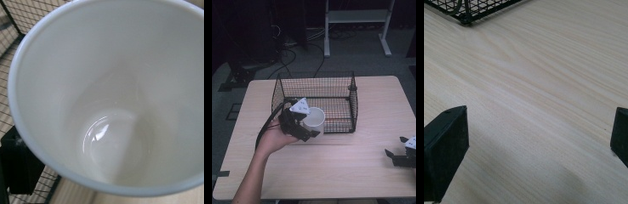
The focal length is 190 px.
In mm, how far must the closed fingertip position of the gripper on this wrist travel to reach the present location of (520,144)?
27

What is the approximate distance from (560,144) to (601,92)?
6.9cm

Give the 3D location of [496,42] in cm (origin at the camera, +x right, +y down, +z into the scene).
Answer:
(-3.1, -6.2, 19.2)

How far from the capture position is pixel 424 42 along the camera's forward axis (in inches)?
6.96

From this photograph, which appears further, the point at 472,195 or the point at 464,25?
the point at 464,25

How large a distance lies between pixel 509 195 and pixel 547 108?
0.069m

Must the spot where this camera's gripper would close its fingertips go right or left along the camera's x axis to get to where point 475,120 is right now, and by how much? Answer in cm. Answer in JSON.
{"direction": "left", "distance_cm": 4.2}

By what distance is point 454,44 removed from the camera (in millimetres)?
181

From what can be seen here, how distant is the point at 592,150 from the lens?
12.9 centimetres

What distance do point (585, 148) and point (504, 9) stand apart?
0.200 m

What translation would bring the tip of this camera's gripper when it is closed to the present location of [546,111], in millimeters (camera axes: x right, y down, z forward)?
(10, 1, 33)

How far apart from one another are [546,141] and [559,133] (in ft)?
0.041

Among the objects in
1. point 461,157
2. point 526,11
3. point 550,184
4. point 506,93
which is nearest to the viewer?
point 461,157

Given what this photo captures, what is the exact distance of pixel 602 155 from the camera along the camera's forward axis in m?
0.128

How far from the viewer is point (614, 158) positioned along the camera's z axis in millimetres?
128

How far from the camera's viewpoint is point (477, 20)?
0.214m

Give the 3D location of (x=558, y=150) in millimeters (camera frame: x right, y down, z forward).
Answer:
(22, 33, 126)

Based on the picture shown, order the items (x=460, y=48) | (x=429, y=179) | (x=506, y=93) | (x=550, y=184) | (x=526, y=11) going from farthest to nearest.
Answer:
1. (x=526, y=11)
2. (x=460, y=48)
3. (x=506, y=93)
4. (x=550, y=184)
5. (x=429, y=179)

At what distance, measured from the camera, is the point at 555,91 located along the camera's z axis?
16.1cm

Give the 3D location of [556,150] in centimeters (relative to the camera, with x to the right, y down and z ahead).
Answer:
(2.0, 3.3, 12.6)

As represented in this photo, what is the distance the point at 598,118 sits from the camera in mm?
148

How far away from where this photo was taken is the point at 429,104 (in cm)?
13.4

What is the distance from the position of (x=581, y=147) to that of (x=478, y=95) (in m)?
0.086

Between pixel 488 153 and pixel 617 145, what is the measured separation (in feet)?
0.246

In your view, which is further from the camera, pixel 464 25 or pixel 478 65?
pixel 464 25

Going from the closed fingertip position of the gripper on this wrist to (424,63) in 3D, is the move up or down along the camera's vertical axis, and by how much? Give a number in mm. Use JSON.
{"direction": "up", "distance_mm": 40}

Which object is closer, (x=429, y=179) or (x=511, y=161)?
(x=429, y=179)
